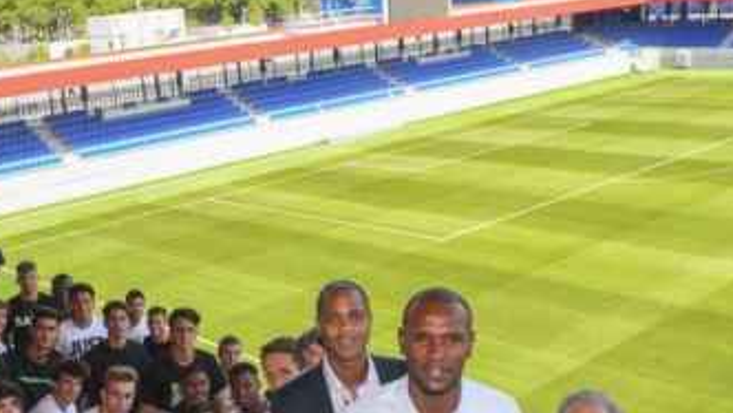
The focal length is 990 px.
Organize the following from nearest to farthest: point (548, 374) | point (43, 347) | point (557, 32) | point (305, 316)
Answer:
1. point (43, 347)
2. point (548, 374)
3. point (305, 316)
4. point (557, 32)

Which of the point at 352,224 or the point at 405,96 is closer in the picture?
the point at 352,224

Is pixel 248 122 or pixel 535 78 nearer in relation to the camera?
pixel 248 122

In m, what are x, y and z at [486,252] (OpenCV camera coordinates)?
(2.49, 0.99, 21.22)

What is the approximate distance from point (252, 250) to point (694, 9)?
135 ft

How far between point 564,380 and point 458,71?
33.4 m

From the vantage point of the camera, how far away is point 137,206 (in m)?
28.2

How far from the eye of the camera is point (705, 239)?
845 inches

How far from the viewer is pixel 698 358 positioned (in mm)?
14855

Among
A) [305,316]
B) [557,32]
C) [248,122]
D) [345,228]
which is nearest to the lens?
[305,316]

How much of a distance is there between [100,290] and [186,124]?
16789 millimetres

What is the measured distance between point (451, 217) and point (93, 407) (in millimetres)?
16952

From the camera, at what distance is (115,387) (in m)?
6.74

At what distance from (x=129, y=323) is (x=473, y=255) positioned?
12.3 meters

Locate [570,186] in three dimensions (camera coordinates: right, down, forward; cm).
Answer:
(529, -49, 2699)

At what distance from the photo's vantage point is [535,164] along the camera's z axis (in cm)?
3028

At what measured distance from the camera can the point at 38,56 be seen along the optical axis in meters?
63.1

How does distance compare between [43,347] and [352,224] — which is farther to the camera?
[352,224]

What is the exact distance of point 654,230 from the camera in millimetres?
22337

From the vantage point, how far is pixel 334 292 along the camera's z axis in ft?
13.6

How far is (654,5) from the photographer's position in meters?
57.4

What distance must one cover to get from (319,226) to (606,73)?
98.6 ft

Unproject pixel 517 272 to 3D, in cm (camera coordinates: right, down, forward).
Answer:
(290, 130, 1967)
